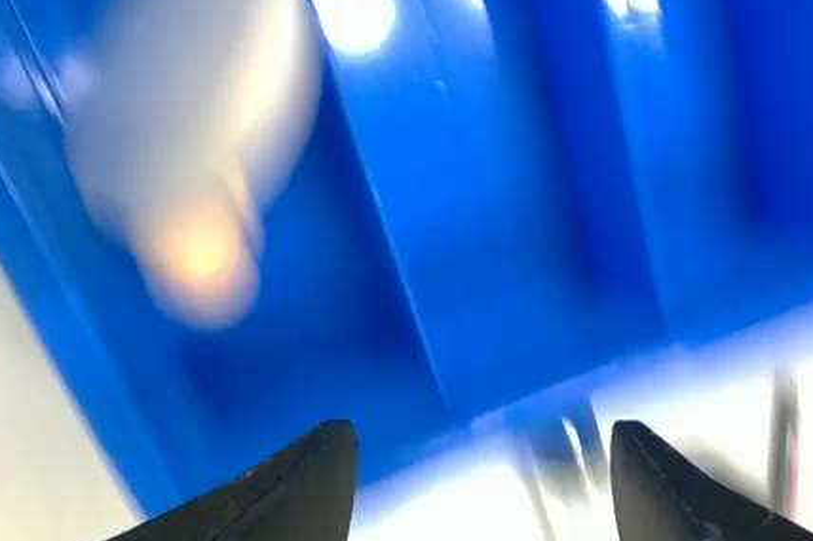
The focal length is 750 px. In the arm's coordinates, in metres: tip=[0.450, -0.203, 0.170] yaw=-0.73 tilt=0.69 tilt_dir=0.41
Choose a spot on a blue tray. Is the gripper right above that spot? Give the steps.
Blue tray: at (515, 164)
Spot straight below the gripper: (365, 295)
Gap right in the image ≈ 0.061 m
Gap up in the image ≈ 0.049 m
Image right, in the arm's axes = (cos(yaw), sin(yaw)) = (cos(-0.73), sin(-0.73)) = (0.745, -0.667)
Image up, in the arm's axes = (-sin(yaw), cos(yaw)) = (0.667, 0.745)
Move = gap right × image right + gap up × image up = 0.061 × (0.745, -0.667) + 0.049 × (0.667, 0.745) = (0.078, -0.004) m
New position = tip + move = (0.450, -0.203) + (0.078, -0.004) = (0.528, -0.207) m
Length of the move = √(0.078² + (-0.004)²) = 0.078 m
Lined up (within 0.02 m)? 0.078 ≥ 0.02, so no
